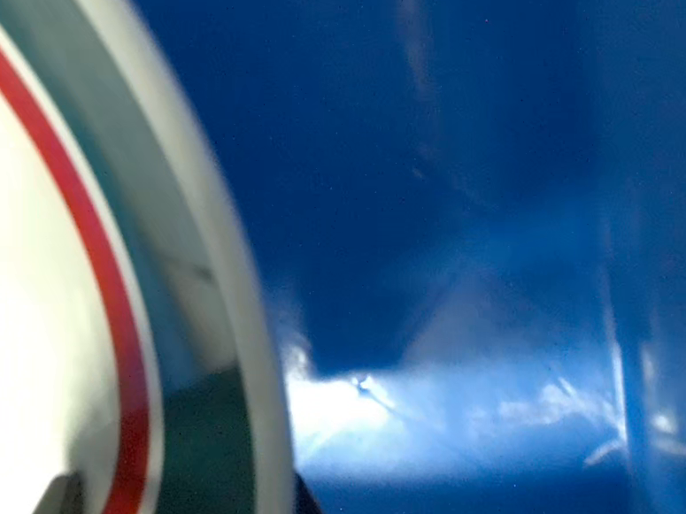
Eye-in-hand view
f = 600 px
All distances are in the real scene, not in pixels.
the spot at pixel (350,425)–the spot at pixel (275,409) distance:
54 mm
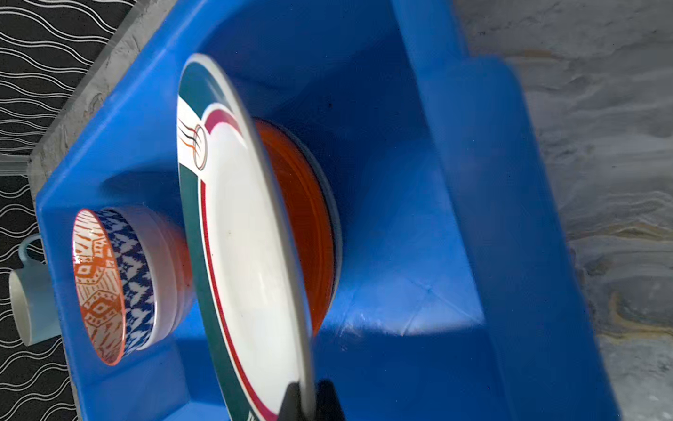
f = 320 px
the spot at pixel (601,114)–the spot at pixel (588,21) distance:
35 mm
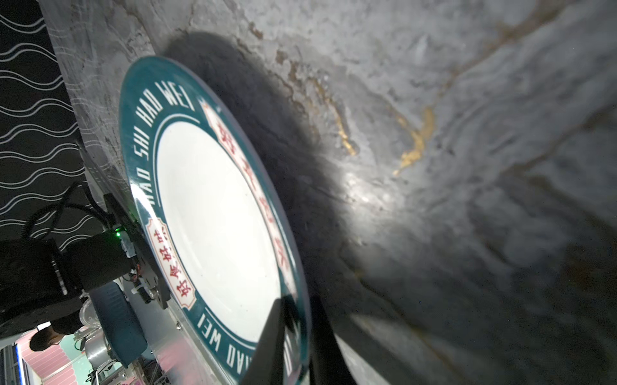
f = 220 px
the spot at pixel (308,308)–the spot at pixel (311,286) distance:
24 mm
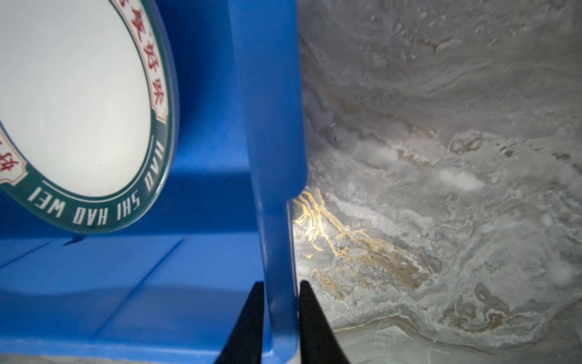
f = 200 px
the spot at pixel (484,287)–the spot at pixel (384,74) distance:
188 mm
